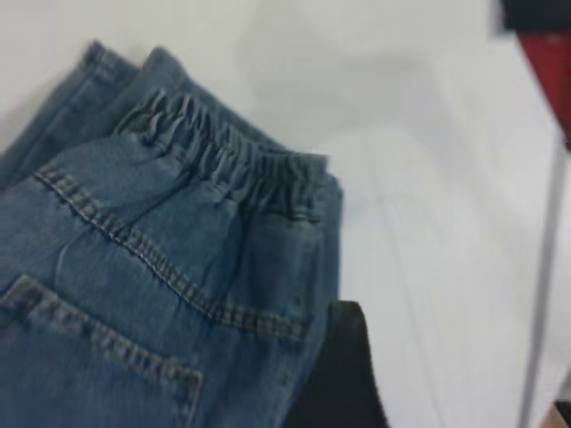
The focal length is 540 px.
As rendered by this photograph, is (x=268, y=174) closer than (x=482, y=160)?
Yes

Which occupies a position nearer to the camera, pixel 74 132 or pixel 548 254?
pixel 74 132

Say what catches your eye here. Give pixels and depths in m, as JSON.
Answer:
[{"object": "waistband", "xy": [232, 160], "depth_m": 0.393}]

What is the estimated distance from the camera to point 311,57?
500mm

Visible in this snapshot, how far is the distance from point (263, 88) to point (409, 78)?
18.5 centimetres

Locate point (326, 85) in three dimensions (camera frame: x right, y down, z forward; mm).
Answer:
(32, -125, 502)

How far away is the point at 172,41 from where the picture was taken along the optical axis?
0.422 meters

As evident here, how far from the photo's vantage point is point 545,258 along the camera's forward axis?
63.5 centimetres

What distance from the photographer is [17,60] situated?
0.353 metres

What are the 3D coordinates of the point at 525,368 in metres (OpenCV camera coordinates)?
(0.244, 0.155, 0.577)

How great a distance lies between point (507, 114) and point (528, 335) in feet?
0.836

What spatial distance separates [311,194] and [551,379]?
383 millimetres

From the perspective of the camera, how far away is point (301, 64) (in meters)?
0.491

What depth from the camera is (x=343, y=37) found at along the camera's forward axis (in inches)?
20.82

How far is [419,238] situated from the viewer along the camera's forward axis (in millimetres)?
528

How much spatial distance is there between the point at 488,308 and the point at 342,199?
0.690ft

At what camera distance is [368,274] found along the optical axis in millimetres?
483
